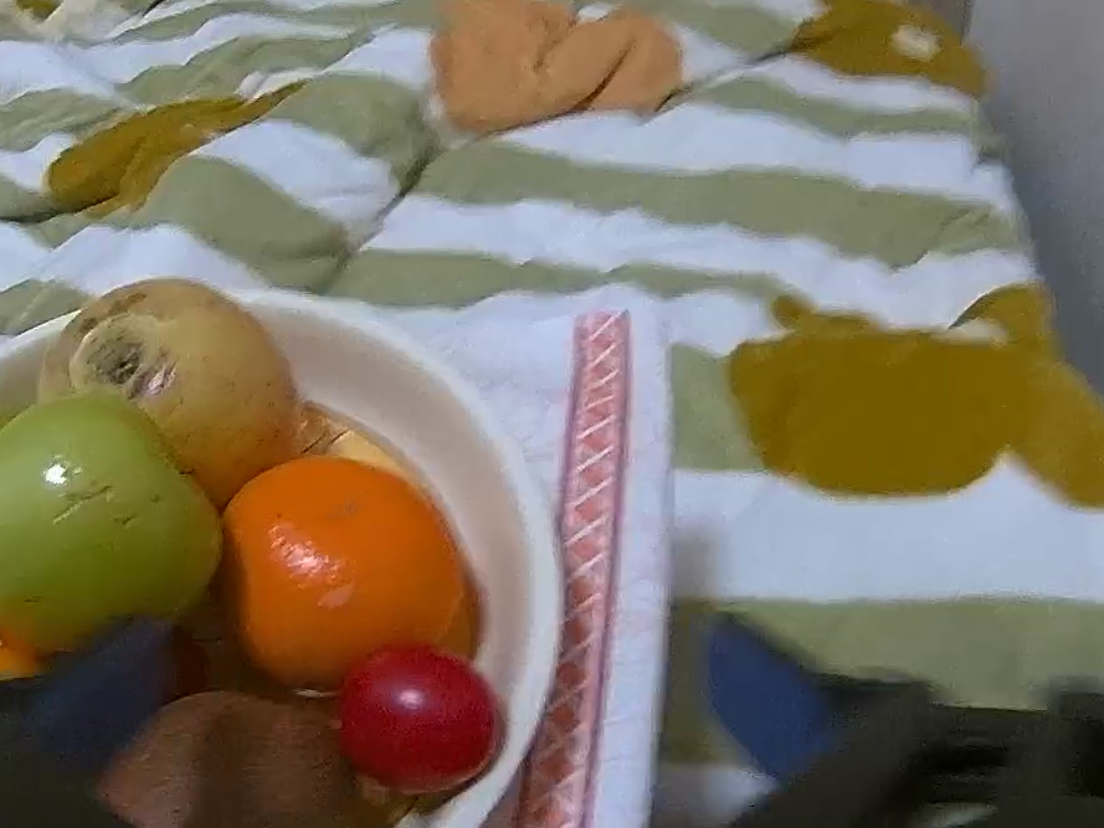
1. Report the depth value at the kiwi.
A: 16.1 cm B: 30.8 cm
A
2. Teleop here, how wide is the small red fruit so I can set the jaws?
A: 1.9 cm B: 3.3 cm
B
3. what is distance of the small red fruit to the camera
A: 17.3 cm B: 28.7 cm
A
